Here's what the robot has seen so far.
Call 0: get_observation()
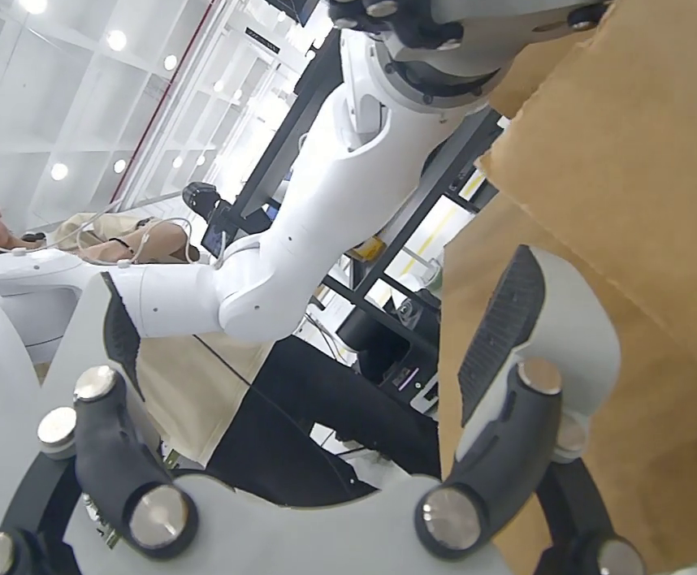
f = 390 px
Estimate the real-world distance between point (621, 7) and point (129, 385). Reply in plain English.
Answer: I'd say 16.6 cm.
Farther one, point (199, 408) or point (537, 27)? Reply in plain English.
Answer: Point (199, 408) sits farther back.
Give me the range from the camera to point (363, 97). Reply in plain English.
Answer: That's 24.6 cm.
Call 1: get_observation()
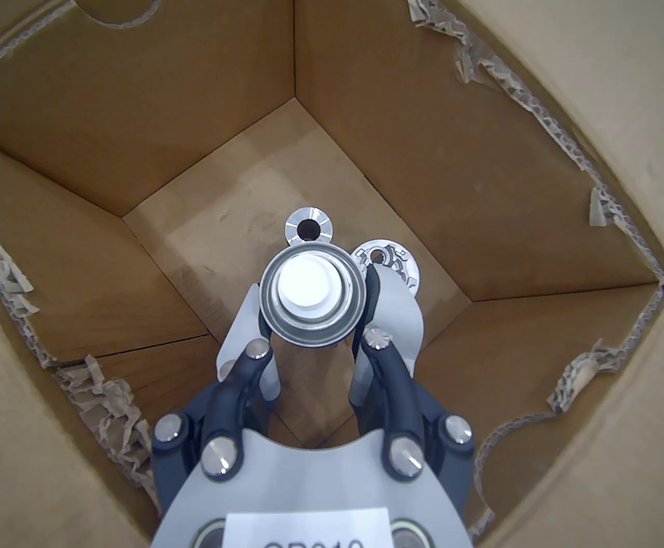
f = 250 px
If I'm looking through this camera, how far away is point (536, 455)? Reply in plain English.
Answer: I'd estimate 9.9 cm.
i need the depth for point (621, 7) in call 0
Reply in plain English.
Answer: Around 10.5 cm.
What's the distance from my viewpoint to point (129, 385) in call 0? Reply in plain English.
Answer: Depth: 8.3 cm.
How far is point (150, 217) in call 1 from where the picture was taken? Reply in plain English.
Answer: It's about 23.7 cm away.
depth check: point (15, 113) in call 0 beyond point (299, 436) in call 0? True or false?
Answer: True.
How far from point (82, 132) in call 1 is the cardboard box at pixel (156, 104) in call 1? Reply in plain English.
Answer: Approximately 4.8 cm.
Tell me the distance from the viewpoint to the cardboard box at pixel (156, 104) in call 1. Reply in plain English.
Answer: 16.1 cm.
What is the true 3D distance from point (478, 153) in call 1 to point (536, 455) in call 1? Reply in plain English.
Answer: The distance is about 15.8 cm.
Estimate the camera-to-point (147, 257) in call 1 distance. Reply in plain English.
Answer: Approximately 22.8 cm.
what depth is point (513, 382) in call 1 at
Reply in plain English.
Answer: Looks like 14.0 cm.
